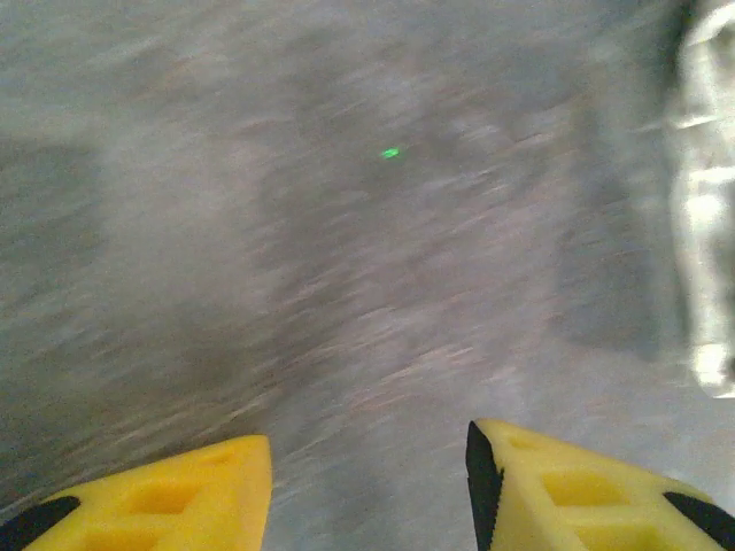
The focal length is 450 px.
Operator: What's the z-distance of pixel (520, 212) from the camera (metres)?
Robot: about 0.142 metres
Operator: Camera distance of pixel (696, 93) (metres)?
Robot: about 0.185 metres
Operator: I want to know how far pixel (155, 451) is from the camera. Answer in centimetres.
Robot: about 8.1 centimetres
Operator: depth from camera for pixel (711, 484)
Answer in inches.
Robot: about 12.8 inches
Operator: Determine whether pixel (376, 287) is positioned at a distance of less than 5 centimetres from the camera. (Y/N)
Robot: N
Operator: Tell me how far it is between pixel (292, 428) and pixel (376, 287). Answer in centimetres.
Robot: about 3.7 centimetres
